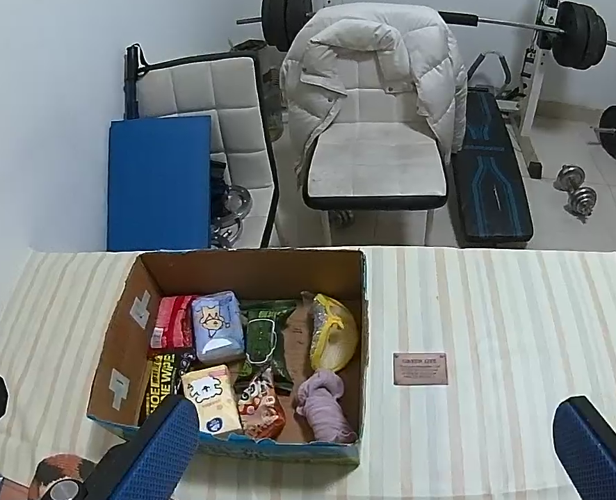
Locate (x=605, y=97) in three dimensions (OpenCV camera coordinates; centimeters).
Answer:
(169.2, -93.9, 194.7)

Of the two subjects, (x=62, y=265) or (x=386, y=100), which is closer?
(x=62, y=265)

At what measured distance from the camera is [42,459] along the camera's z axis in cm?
51.1

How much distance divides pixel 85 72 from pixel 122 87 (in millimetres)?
176

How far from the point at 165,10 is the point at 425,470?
4.828ft

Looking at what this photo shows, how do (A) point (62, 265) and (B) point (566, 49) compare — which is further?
(B) point (566, 49)

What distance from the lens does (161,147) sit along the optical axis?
1086 millimetres

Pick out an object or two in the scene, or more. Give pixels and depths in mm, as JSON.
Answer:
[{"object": "barbell rack", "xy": [552, 34], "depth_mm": 1490}]

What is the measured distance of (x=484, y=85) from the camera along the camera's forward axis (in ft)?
6.59

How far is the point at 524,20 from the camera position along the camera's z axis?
1.75 m

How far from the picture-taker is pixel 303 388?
0.51m

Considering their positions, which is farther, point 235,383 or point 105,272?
point 105,272

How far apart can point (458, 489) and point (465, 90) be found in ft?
4.20

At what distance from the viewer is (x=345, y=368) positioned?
1.814 feet

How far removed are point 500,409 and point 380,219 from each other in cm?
126.6

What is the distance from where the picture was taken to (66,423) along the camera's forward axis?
0.55 meters

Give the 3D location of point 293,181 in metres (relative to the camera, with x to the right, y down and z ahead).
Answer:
(-0.064, -0.291, 1.829)

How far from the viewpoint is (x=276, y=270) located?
0.59m
